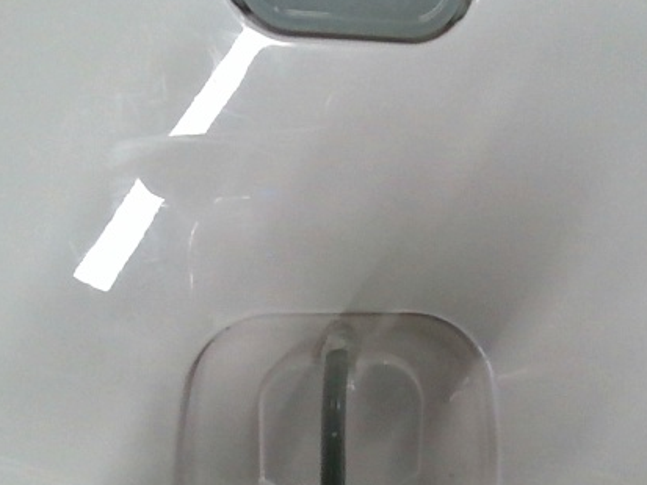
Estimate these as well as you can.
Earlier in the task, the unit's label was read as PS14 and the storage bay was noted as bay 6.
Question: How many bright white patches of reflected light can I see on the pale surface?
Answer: Two

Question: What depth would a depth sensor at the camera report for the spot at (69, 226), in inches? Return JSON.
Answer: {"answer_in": 6.5}

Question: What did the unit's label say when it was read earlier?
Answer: PS14

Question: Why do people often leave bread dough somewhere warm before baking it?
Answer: Warmth helps the yeast work faster, so the dough rises.

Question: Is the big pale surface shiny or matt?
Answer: It is shiny, with light reflecting off it.

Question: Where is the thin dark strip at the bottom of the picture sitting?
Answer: It runs down the middle of the rounded panel outlined in the pale surface.

